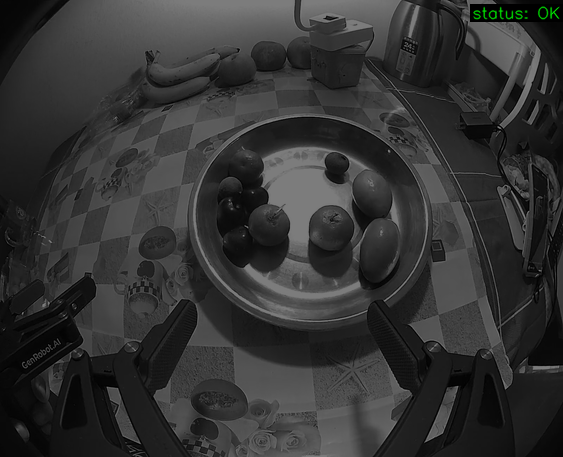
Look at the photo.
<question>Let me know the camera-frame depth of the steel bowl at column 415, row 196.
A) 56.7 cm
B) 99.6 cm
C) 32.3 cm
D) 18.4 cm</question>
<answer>D) 18.4 cm</answer>
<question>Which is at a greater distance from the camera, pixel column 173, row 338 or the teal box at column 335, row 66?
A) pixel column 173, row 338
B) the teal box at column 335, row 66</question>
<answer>B) the teal box at column 335, row 66</answer>
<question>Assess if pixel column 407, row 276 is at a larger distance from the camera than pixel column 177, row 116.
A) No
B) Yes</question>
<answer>A) No</answer>
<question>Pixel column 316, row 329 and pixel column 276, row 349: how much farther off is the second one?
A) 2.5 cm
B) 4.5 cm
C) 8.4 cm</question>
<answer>A) 2.5 cm</answer>
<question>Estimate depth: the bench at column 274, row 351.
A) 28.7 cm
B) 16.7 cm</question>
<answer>B) 16.7 cm</answer>
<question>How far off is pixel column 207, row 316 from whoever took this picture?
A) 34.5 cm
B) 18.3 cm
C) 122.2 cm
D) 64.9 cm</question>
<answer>B) 18.3 cm</answer>
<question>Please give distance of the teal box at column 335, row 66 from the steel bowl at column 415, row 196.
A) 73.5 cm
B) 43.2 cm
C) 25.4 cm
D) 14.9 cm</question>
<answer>C) 25.4 cm</answer>
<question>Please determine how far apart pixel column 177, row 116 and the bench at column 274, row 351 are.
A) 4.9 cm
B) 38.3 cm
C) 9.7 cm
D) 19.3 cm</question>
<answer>B) 38.3 cm</answer>
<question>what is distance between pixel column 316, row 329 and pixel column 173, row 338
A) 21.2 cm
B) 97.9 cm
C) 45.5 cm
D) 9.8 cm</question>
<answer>D) 9.8 cm</answer>
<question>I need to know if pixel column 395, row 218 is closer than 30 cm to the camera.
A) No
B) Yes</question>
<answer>B) Yes</answer>
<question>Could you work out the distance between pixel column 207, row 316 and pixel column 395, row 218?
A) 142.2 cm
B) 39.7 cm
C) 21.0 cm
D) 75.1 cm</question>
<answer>C) 21.0 cm</answer>
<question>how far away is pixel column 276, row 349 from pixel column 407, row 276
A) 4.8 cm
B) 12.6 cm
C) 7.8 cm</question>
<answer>B) 12.6 cm</answer>
